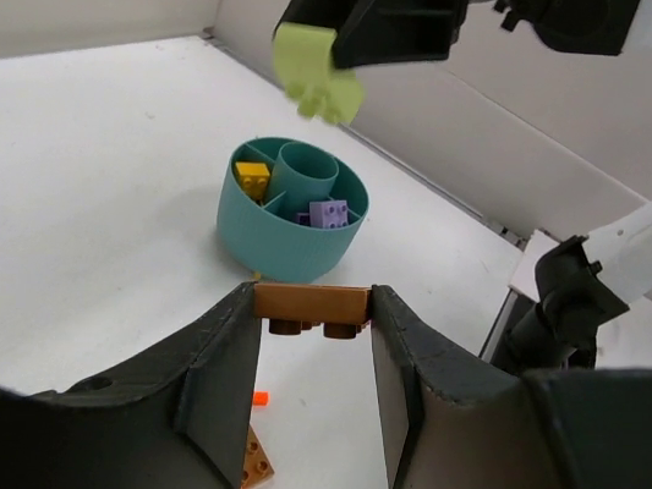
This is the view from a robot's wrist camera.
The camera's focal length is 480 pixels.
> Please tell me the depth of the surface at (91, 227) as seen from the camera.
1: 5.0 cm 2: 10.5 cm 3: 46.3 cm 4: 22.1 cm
3
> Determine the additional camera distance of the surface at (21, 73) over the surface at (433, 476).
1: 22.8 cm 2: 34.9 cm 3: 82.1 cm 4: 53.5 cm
4
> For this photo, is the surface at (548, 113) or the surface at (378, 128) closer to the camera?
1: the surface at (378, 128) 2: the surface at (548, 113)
2
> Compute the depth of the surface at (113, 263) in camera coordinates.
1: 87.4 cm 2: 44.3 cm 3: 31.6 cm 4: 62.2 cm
2
